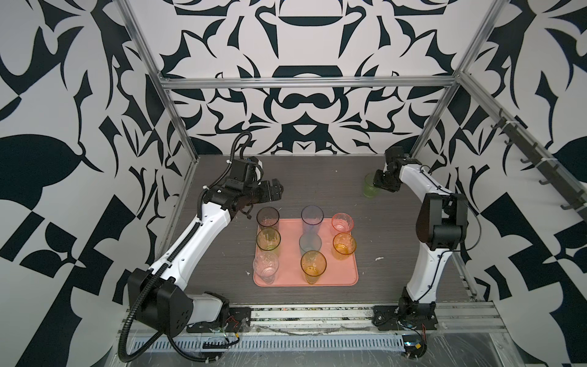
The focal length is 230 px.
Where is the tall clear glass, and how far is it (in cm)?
(266, 267), 85.1 cm
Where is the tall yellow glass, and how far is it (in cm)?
(312, 267), 85.2 cm
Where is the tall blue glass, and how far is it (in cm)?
(311, 216), 86.0 cm
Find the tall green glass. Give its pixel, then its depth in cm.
(267, 236), 85.0 cm
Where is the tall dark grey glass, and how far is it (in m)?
(266, 216), 0.861 m
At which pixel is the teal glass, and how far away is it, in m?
(307, 242), 0.872 m
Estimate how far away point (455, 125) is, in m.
0.97
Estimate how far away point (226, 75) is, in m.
0.95
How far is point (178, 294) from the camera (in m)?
0.41
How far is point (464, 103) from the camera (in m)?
0.91
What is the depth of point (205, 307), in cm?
57.7
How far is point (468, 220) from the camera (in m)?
0.90
